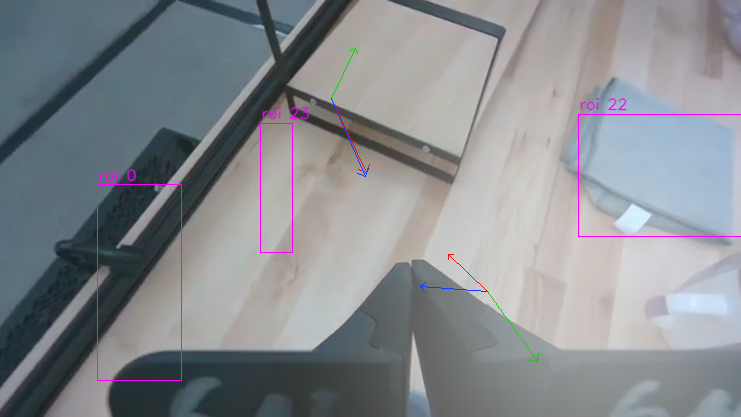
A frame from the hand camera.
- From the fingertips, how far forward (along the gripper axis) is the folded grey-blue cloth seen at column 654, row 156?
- about 29.4 centimeters
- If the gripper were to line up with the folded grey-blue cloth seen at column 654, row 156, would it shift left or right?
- right
